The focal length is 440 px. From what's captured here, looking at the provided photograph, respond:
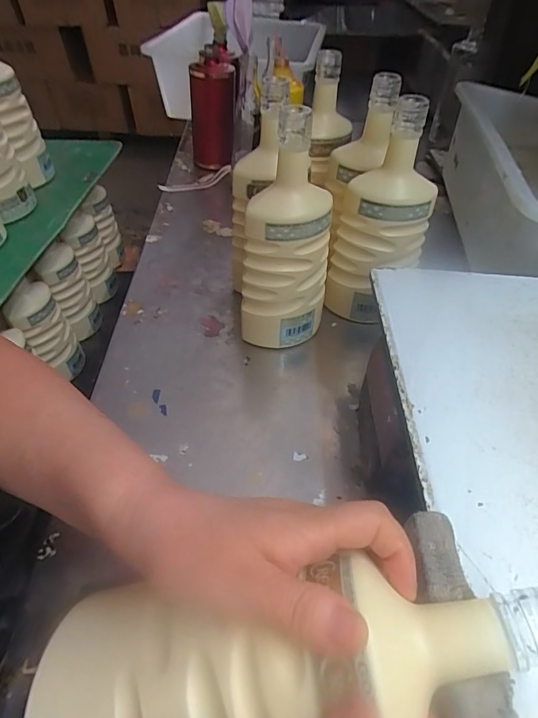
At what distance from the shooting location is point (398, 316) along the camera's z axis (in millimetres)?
410

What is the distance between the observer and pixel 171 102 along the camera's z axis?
0.899m

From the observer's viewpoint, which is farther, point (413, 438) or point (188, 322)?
point (188, 322)

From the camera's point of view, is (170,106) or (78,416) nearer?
(78,416)

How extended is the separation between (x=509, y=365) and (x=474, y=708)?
26.4 centimetres

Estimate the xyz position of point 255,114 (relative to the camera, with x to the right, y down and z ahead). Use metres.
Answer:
(-0.021, -0.373, 0.670)

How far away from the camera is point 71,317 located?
792 mm

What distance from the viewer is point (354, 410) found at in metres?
0.483

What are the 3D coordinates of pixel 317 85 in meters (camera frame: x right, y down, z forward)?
(0.057, -0.321, 0.516)

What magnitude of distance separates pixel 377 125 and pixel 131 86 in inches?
60.44

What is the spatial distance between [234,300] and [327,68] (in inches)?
11.56

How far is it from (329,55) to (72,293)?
0.560m

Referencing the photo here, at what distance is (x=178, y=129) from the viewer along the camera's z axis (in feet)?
5.601

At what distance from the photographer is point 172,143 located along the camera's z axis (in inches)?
68.07

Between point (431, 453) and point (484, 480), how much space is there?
0.120 feet

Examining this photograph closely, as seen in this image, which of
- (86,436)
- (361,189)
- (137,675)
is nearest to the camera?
(137,675)

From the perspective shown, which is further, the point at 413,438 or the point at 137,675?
the point at 413,438

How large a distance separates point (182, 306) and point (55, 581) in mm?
342

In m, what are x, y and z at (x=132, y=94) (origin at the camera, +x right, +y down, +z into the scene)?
(-0.521, -1.010, 1.678)

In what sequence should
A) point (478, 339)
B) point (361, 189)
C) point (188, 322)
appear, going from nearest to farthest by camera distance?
point (478, 339) < point (361, 189) < point (188, 322)

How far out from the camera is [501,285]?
46.1 cm

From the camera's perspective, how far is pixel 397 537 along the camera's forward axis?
219 mm

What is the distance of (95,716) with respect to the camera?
19.4cm
